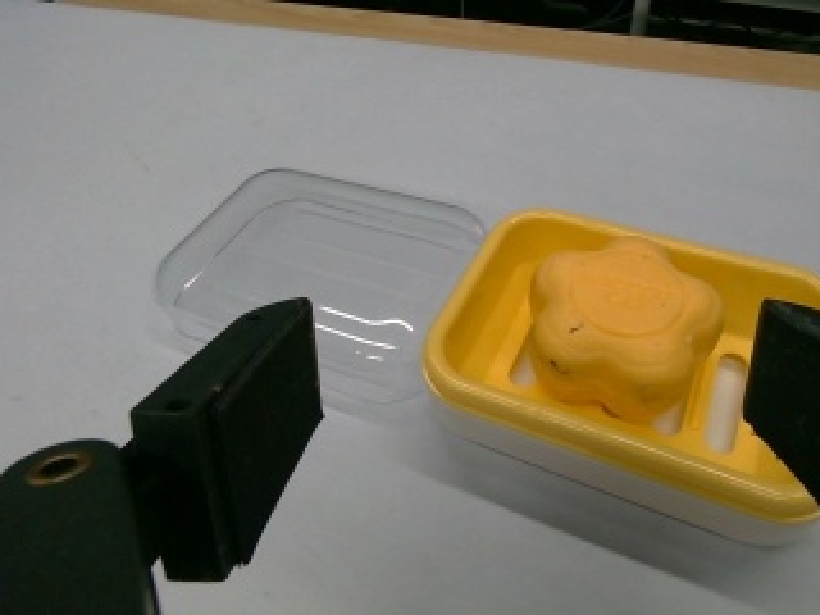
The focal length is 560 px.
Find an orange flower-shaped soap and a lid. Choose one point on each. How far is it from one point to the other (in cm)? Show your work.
Orange flower-shaped soap: pixel (626, 331), depth ≈ 16.8 cm
Lid: pixel (362, 249), depth ≈ 26.5 cm
Difference across the image ≈ 10.6 cm
Depth difference = 26.5 − 16.8 = 9.7 cm
Total distance = √(difference across the image² + depth difference²) = √(10.6² + 9.7²) = 14.4 cm
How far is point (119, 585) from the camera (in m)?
0.046
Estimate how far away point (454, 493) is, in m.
0.186
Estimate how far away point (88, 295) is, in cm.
25.6
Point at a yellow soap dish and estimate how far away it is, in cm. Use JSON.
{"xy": [700, 472], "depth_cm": 15.0}
